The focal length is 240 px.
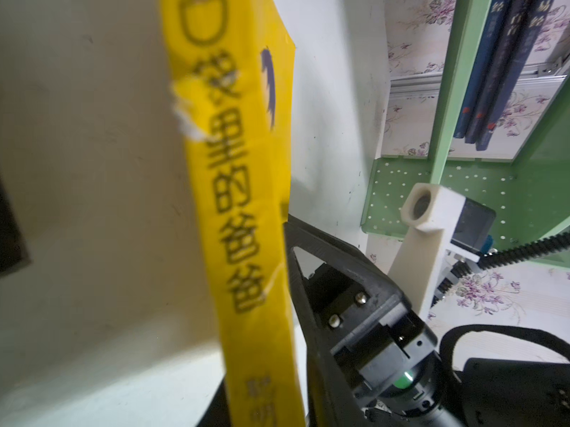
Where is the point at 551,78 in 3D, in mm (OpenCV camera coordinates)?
(662, -314, 599)

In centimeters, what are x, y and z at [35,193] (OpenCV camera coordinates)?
(-7.0, -0.5, 6.6)

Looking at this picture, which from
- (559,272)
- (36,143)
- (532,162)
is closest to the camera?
(36,143)

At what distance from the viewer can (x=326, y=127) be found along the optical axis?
271 mm

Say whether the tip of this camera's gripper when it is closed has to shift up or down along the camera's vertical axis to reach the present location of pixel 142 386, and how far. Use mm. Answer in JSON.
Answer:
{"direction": "down", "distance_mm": 21}

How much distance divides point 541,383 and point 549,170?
14.88 inches

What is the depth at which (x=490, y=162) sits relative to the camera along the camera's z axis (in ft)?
1.635

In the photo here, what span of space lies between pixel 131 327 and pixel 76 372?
19mm

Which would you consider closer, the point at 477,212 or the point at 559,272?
the point at 477,212

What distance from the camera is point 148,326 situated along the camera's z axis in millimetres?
103

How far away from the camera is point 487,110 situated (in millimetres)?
204

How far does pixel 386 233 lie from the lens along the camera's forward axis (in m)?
0.523

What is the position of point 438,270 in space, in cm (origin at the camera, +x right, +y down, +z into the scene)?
(10.4, 3.7, 16.5)

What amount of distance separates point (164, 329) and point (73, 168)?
7.5cm

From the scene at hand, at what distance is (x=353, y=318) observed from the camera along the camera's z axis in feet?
0.461

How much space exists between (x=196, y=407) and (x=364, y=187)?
0.494 meters

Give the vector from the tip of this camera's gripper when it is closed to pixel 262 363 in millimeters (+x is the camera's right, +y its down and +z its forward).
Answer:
(-3, -19, -41)

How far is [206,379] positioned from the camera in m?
0.144

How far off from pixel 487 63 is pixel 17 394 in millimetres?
298

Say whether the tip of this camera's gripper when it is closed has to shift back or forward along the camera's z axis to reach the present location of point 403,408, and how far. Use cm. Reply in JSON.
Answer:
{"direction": "forward", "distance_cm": 7.5}

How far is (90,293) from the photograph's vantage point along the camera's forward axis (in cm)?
8.3

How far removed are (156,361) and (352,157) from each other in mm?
369

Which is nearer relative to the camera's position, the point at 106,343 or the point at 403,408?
the point at 106,343

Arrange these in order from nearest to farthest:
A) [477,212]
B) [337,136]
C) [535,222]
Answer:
1. [477,212]
2. [337,136]
3. [535,222]

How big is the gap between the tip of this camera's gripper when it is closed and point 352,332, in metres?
0.063

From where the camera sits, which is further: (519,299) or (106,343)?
(519,299)

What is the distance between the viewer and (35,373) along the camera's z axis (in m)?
0.073
